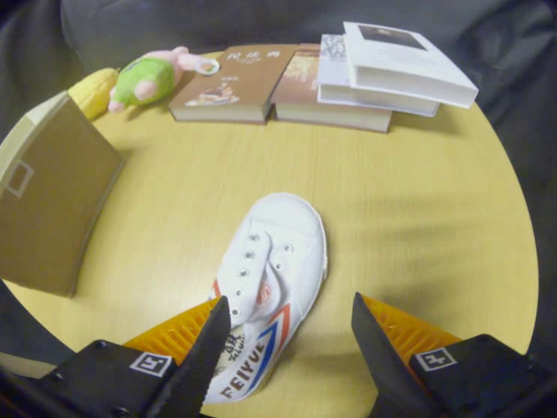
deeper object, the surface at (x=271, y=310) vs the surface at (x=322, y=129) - The surface at (x=322, y=129)
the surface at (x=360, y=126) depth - 307 mm
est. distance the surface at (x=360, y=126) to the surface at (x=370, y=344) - 301 mm
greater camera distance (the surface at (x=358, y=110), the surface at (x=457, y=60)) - The surface at (x=457, y=60)
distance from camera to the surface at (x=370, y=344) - 100 mm
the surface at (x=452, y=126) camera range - 298 mm
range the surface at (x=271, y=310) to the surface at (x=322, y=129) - 265 mm
